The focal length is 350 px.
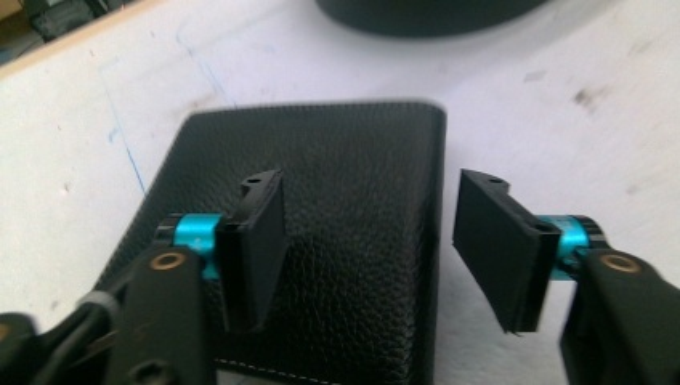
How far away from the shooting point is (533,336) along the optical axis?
0.098 m

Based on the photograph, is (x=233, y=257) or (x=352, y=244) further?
(x=352, y=244)

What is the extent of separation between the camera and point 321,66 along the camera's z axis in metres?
0.179

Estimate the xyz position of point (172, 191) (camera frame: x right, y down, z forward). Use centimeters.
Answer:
(-5.8, 0.0, 12.0)

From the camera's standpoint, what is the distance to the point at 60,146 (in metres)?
0.181

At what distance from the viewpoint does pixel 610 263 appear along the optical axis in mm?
63

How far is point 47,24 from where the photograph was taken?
39.91 inches

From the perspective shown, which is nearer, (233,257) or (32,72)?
(233,257)

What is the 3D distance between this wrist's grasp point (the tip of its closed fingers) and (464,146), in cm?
5.2

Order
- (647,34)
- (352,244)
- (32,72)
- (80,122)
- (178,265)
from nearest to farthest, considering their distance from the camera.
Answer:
1. (178,265)
2. (352,244)
3. (647,34)
4. (80,122)
5. (32,72)

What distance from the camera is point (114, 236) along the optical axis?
0.143 m

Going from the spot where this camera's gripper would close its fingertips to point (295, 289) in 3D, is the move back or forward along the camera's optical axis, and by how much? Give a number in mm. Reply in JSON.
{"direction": "back", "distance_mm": 24}

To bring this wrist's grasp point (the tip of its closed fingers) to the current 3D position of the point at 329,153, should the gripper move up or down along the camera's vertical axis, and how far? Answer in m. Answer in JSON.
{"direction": "up", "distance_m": 0.020}

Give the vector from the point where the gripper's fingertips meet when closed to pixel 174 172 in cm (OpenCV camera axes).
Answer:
(-7.1, -1.5, 1.4)

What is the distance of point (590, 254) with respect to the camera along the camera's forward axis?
6.5cm

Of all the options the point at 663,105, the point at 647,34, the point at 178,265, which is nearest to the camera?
the point at 178,265

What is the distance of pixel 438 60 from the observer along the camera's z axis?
16.6cm

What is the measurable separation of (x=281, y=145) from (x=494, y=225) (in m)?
0.075

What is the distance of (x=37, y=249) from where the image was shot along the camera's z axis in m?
0.147

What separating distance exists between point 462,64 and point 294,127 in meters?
0.089

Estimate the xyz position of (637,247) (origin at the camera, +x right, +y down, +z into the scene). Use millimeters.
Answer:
(91, 17, 106)

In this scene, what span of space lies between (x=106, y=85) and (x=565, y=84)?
9.50 inches

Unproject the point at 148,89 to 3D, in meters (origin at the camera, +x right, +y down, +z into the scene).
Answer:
(-0.108, -0.058, 0.195)

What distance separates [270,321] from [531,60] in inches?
6.11

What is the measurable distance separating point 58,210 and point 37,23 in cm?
123.6

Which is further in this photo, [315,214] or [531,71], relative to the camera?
[531,71]

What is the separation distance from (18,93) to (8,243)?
4.76 inches
